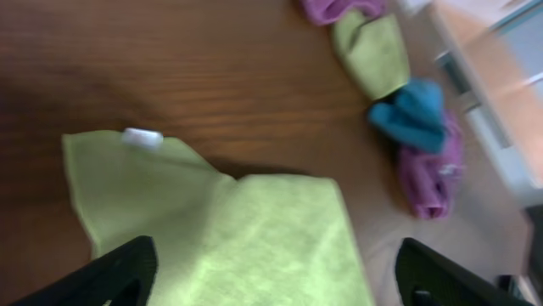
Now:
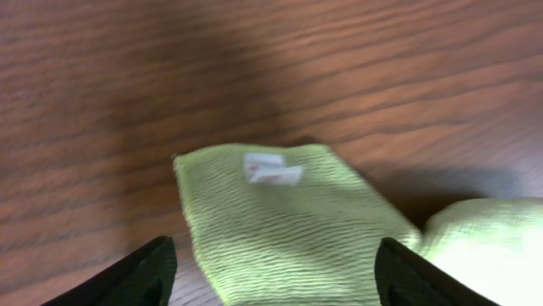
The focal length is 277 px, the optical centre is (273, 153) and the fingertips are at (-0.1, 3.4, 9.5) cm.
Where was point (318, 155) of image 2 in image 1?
[174, 142]
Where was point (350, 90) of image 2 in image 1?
[200, 112]
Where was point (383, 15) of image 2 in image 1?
[221, 75]
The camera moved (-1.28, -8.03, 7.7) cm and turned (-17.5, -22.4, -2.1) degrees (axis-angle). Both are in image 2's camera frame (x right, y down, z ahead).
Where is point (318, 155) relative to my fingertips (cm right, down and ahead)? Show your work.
Same point in image 1: (174, 142)
Lens distortion: small
With the camera's turn undone = (174, 142) rotated by (17.5, 22.4, 2.1) degrees = (287, 54)
Shift in y = 54 − 155 = -101 px
Pixels from centre = 54 − 153 = -99 px
Depth = (focal length × move down − pixels from centre × move ahead) ÷ shift = (277 × (-8.03) − (-99) × 7.7) ÷ (-101) = (-2224.31 − (-762.3)) ÷ (-101) = -1462.01 ÷ (-101) = 14.5 cm
Right of the camera = (x − centre x) × depth ÷ focal length = (318 − 273) × 14.5 ÷ 277 = 2.4 cm
Down from the camera = (y − centre y) × depth ÷ focal length = (155 − 153) × 14.5 ÷ 277 = 0.1 cm
From the fingertips = (right, down, depth) − fingertips = (2.4, 0.1, 14.5) − (-0.1, 3.4, 9.5) = (2.5, -3.3, 5.0) cm
Would closing now pinch that exact spot? no
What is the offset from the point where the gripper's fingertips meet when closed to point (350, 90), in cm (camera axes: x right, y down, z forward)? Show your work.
Same point in image 1: (200, 112)
Lens distortion: small
With the camera's turn undone = (200, 112) rotated by (17.5, 22.4, 2.1) degrees = (313, 19)
Shift in y = 19 − 90 = -71 px
Pixels from centre = 19 − 153 = -134 px
Depth = (focal length × move down − pixels from centre × move ahead) ÷ shift = (277 × (-8.03) − (-134) × 7.7) ÷ (-71) = (-2224.31 − (-1031.8)) ÷ (-71) = -1192.51 ÷ (-71) = 16.8 cm
Right of the camera = (x − centre x) × depth ÷ focal length = (350 − 273) × 16.8 ÷ 277 = 4.7 cm
Down from the camera = (y − centre y) × depth ÷ focal length = (90 − 153) × 16.8 ÷ 277 = -3.8 cm
From the fingertips = (right, down, depth) − fingertips = (4.7, -3.8, 16.8) − (-0.1, 3.4, 9.5) = (4.8, -7.2, 7.3) cm
Would closing now pinch that exact spot? no
